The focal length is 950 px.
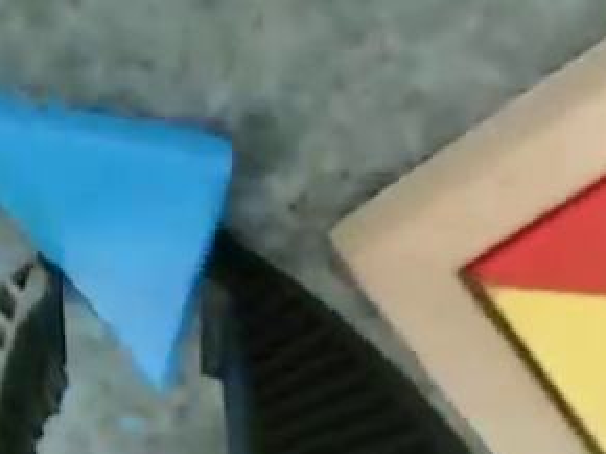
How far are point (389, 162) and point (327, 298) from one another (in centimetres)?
2.0

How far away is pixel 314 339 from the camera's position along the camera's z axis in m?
0.106

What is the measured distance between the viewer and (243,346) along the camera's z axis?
0.103m

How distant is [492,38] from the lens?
0.371 feet

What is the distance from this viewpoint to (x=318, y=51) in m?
0.110

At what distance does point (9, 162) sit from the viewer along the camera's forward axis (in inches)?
4.03

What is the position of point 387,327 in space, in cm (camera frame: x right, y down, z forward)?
(1.1, 1.3, 13.0)

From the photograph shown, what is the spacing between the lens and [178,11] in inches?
4.14

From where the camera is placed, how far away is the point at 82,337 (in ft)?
0.397

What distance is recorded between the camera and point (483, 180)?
109mm

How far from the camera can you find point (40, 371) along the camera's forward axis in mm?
105

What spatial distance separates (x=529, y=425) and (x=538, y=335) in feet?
0.044

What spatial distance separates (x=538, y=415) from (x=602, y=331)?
0.044ft

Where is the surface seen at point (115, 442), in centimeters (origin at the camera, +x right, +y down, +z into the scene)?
(-2.5, 2.9, 12.9)

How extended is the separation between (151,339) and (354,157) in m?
0.033

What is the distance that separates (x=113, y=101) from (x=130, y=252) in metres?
0.018

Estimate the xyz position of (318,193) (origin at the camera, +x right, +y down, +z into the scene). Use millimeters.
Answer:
(2, -4, 118)

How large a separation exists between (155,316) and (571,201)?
1.90 inches
